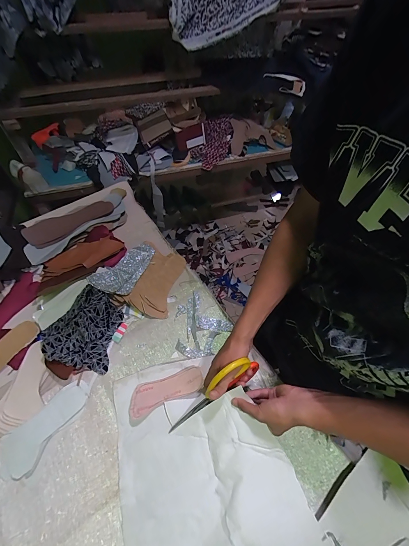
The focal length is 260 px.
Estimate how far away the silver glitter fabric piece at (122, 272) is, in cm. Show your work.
Opposite edges: (94, 287), (154, 249)
Real span across the view ≈ 18.7 cm
Span in the image = sqrt((154 - 94)^2 + (287 - 249)^2) = 71 px
Distance from the camera = focal length * real span / span in the image = 260 * 18.7 / 71 = 68.5 cm
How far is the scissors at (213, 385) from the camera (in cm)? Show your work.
Opposite edges: (169, 431), (258, 368)
Real span across the view ≈ 21.4 cm
Span in the image = sqrt((258 - 169)^2 + (431 - 368)^2) = 109 px
Distance from the camera = focal length * real span / span in the image = 260 * 21.4 / 109 = 51.0 cm
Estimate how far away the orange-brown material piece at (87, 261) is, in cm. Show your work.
Opposite edges: (45, 267), (123, 244)
Real span across the view ≈ 22.8 cm
Span in the image = sqrt((123 - 45)^2 + (267 - 244)^2) = 81 px
Distance from the camera = focal length * real span / span in the image = 260 * 22.8 / 81 = 73.2 cm
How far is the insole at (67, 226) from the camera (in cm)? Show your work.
Opposite edges: (26, 241), (113, 205)
Real span across the view ≈ 28.0 cm
Span in the image = sqrt((113 - 26)^2 + (241 - 205)^2) = 94 px
Distance from the camera = focal length * real span / span in the image = 260 * 28.0 / 94 = 77.4 cm
